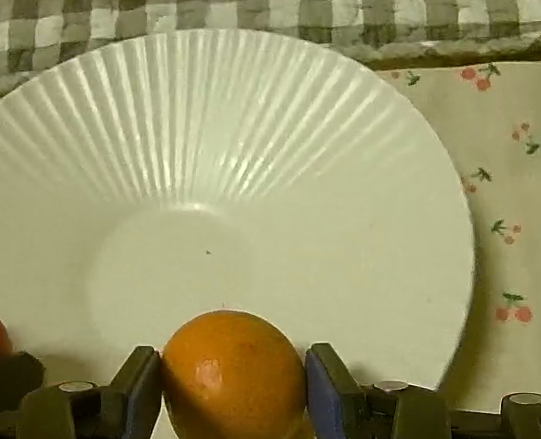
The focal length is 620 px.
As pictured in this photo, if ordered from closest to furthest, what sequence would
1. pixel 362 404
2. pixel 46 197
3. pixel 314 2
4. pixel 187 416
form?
1. pixel 362 404
2. pixel 187 416
3. pixel 46 197
4. pixel 314 2

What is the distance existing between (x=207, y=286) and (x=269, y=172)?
0.052 m

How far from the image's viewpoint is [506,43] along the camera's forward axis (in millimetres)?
272

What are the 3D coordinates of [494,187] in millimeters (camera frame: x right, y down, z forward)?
(96, -13, 254)

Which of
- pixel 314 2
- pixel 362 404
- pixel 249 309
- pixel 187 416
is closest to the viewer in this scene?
pixel 362 404

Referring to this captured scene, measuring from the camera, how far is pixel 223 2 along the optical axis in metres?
0.297

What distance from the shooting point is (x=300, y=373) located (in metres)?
0.140

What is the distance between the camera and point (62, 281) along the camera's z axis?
9.35 inches

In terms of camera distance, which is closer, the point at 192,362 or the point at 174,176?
the point at 192,362

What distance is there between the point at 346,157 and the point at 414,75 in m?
0.073

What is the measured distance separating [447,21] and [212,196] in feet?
0.464

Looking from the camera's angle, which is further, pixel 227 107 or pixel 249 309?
pixel 227 107

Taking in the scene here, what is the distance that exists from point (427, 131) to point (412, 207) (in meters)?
0.030

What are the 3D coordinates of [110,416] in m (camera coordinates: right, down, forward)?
(-0.026, 0.033, 0.097)

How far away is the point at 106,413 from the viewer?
9.8cm

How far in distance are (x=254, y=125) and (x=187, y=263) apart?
64mm

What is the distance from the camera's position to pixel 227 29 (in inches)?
10.47

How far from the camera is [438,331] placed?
0.583 ft

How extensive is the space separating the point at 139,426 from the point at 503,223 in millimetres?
185

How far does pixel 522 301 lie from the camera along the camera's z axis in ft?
0.722

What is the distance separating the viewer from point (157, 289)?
0.237 metres

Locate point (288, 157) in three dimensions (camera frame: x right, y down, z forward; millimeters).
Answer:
(7, -25, 248)
